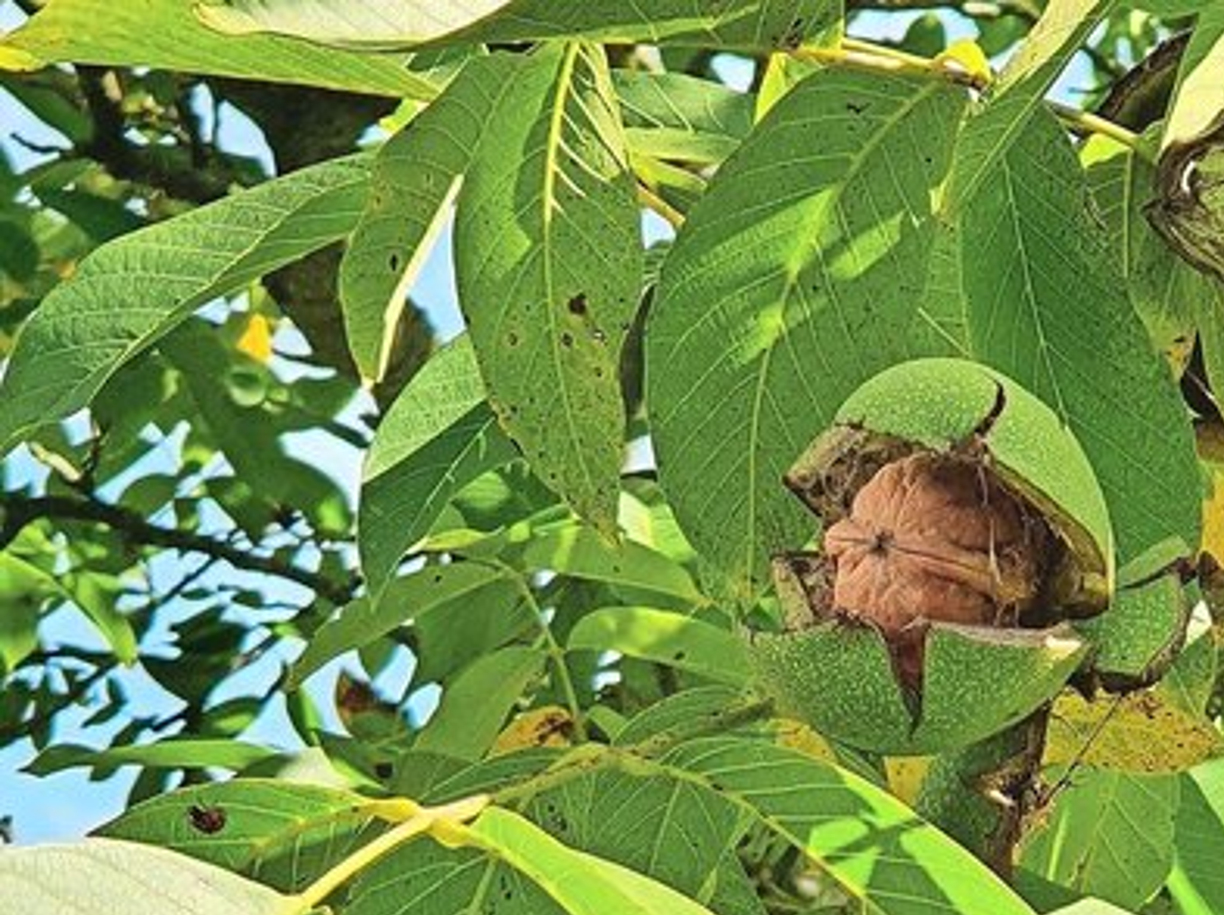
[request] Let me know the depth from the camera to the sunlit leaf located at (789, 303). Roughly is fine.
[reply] Roughly 683 mm.
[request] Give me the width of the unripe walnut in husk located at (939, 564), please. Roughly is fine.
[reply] Close to 52 mm.
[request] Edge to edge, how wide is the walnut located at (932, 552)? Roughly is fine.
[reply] Somewhere near 34 mm.
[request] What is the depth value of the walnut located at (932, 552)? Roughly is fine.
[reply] I'd estimate 658 mm.
